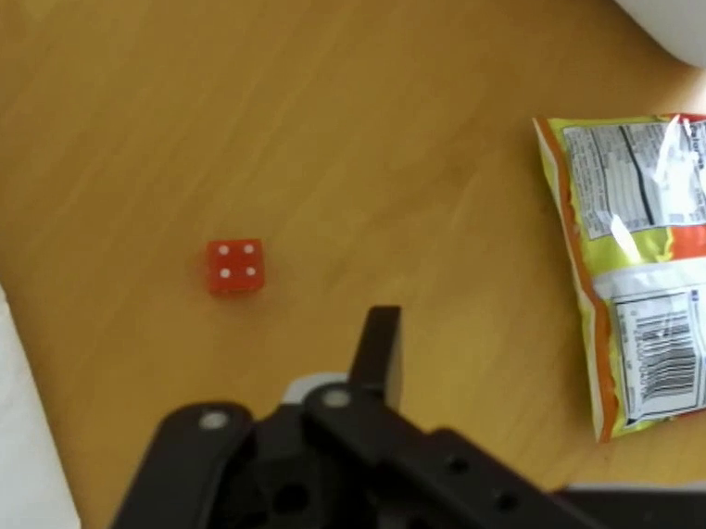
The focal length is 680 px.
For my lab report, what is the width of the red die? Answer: About 0.017 meters, judging by the image.
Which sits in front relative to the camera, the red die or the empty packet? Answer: I'd say the red die.
